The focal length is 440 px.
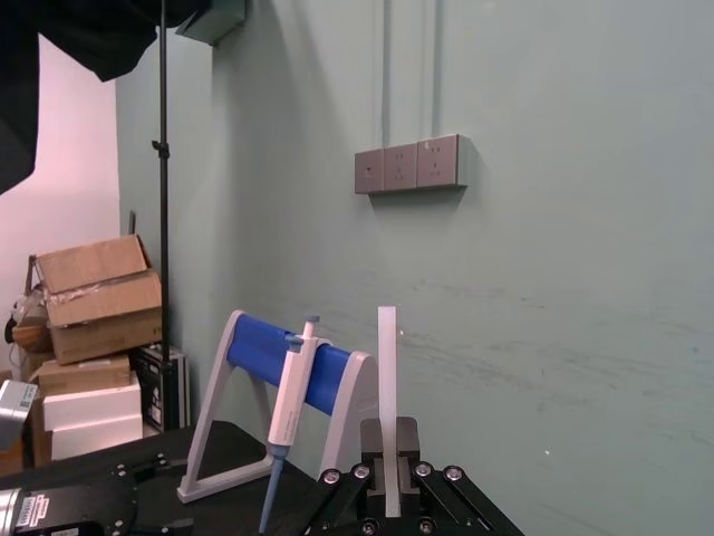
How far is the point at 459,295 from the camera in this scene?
2.617ft

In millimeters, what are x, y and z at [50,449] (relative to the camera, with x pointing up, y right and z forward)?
(-614, -1094, 1532)

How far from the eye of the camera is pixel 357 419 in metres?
0.45

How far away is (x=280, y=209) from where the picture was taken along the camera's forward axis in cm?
120.3

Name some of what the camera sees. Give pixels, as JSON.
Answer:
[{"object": "rod", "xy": [387, 403]}]

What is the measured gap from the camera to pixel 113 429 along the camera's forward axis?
159.4 cm

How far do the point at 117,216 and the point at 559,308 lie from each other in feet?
7.81

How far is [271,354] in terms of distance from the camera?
1.866ft

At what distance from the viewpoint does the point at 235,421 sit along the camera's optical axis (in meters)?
1.50

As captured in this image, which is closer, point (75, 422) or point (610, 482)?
point (610, 482)

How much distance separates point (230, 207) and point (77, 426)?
0.96 m

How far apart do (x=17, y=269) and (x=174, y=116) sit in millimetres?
1200

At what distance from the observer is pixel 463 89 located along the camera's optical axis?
2.528 feet

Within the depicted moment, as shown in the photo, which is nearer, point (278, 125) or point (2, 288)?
point (278, 125)

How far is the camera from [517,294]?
2.349 ft

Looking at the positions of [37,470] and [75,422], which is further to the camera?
[75,422]

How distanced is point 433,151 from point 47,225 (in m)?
2.21

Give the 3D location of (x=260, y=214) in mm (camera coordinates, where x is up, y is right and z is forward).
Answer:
(175, -293, 1278)
